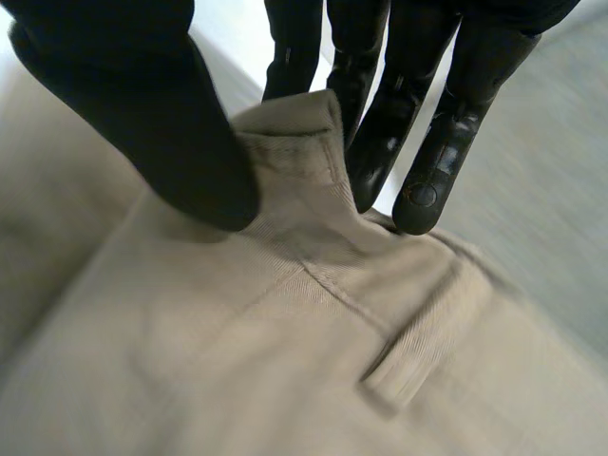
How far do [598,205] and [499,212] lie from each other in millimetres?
138

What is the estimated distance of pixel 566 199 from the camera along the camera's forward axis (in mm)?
602

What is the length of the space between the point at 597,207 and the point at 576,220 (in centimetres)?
3.4

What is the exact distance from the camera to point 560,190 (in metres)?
0.612

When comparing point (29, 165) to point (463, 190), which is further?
point (463, 190)

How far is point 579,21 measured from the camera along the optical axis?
69.6cm

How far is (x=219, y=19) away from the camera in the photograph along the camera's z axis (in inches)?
21.63

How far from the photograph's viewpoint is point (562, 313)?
0.549 meters

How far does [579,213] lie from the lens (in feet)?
1.918

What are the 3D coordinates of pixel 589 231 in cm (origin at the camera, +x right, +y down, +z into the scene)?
(44.3, 1.0, 56.8)

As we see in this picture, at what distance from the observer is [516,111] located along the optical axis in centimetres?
70.4

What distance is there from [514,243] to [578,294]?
0.116 meters

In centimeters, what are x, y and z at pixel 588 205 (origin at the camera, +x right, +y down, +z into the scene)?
(45.1, -3.0, 58.1)

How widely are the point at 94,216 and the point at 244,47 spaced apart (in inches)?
14.07

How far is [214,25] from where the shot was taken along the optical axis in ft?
1.755

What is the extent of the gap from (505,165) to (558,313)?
27.0cm

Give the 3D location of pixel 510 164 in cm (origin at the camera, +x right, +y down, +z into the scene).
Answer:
(38.1, -10.9, 67.5)

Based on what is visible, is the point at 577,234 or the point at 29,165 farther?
the point at 577,234

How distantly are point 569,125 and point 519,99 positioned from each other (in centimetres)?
10.9

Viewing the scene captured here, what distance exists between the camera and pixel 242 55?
0.551 metres

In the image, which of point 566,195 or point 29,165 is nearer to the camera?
point 29,165
